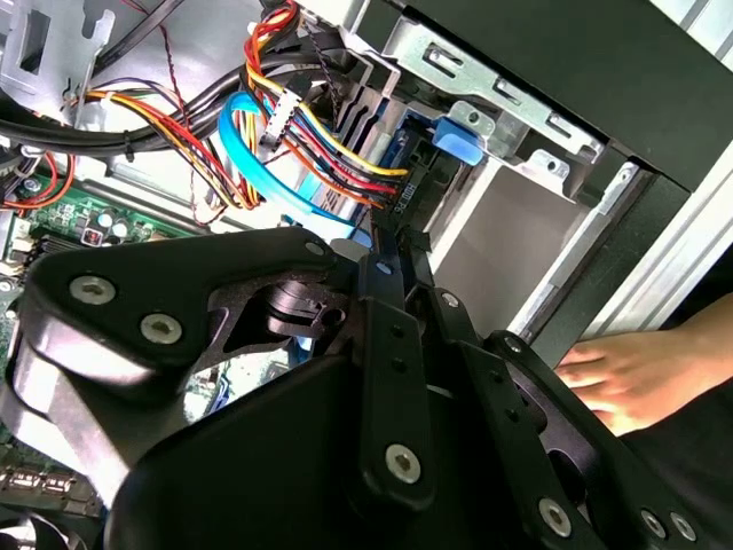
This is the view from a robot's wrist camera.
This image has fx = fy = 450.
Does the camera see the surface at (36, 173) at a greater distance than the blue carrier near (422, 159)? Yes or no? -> Yes
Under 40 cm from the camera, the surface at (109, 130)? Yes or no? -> Yes
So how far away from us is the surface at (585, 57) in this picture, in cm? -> Close to 13 cm.
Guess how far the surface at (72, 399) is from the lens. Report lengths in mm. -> Maybe 66 mm.
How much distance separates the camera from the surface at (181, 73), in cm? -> It's 27 cm away.
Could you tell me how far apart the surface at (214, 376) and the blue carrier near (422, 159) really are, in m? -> Close to 0.26 m.
